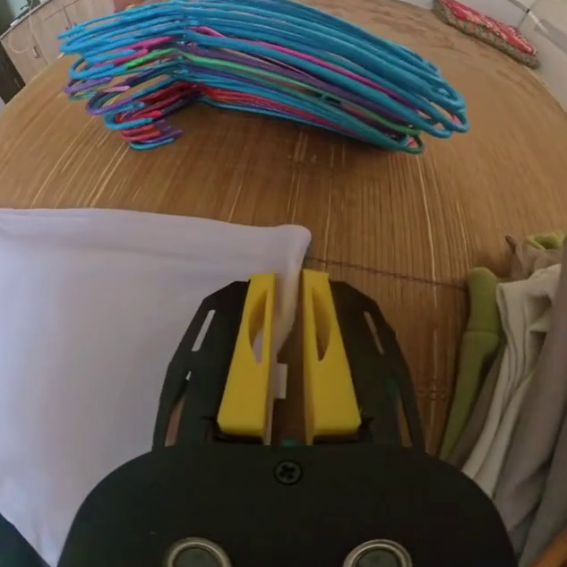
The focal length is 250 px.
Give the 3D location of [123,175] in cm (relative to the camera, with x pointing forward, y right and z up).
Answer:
(24.1, -18.6, 12.4)

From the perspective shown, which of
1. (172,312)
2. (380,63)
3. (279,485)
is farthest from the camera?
(172,312)

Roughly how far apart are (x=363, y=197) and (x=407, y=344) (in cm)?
14.9

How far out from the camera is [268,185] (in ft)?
0.790

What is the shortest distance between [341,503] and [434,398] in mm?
189

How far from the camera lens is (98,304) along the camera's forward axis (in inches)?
7.28

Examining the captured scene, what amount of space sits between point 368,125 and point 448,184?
136 millimetres

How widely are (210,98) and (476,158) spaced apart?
38.9 cm

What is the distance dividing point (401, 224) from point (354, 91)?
0.134 meters

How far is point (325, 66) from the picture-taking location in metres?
0.145

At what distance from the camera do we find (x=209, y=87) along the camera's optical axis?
0.245 meters

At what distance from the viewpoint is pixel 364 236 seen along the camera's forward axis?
22.6 cm

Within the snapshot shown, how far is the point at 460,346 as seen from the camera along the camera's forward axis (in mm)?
193

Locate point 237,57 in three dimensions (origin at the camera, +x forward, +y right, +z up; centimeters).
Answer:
(17.0, -4.2, 20.2)

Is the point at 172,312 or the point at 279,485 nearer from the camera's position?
the point at 279,485

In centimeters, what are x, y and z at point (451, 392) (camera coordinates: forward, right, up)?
(17.9, 14.7, -9.6)

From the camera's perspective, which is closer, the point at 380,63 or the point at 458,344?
the point at 380,63

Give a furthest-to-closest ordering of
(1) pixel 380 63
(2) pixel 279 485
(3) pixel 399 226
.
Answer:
(3) pixel 399 226 → (1) pixel 380 63 → (2) pixel 279 485

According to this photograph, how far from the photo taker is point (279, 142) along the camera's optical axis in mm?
264

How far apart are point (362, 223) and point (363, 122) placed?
0.099 metres

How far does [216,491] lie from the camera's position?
0.042m

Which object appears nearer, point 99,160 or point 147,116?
point 147,116

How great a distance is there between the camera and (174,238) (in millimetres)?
210
